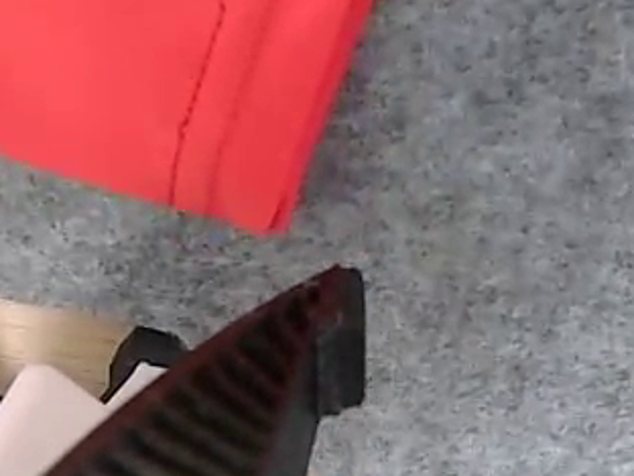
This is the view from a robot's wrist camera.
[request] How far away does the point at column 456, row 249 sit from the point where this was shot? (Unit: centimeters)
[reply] The depth is 16.8 cm.
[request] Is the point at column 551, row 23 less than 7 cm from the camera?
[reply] No
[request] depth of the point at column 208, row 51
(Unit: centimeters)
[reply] Roughly 15.3 cm.
